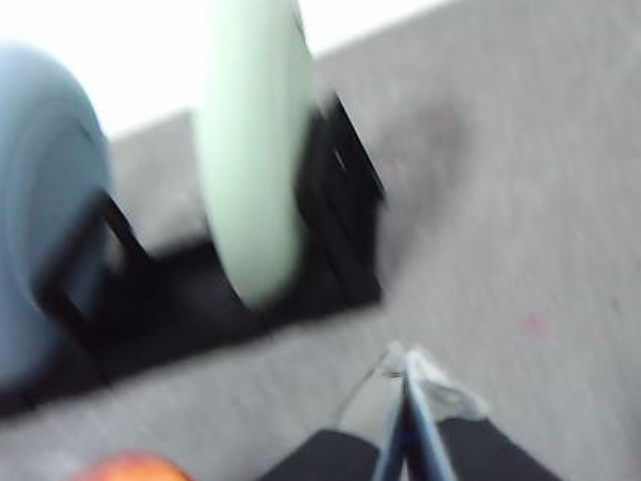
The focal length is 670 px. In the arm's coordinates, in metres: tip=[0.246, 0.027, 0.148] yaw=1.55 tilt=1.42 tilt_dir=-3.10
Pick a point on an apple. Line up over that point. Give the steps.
Apple: at (120, 477)
Going straight down, the gripper lands: below the picture
Error right in the picture ≈ -0.137 m
Error up in the picture ≈ 0.066 m
Picture right, in the arm's axes = (cos(yaw), sin(yaw)) = (cos(1.55), sin(1.55)) = (0.021, 1.000)
Picture up, in the arm's axes = (-sin(yaw), cos(yaw)) = (-1.000, 0.021)
Move = error right * picture right + error up * picture up = -0.137 * (0.021, 1.000) + 0.066 * (-1.000, 0.021) = (-0.069, -0.136) m
Target = tip + move = (0.246, 0.027) + (-0.069, -0.136) = (0.177, -0.109) m
Length of the move = sqrt((-0.069)^2 + (-0.136)^2) = 0.153 m
Lined up already (within 0.02 m)? 0.153 >= 0.02, so no
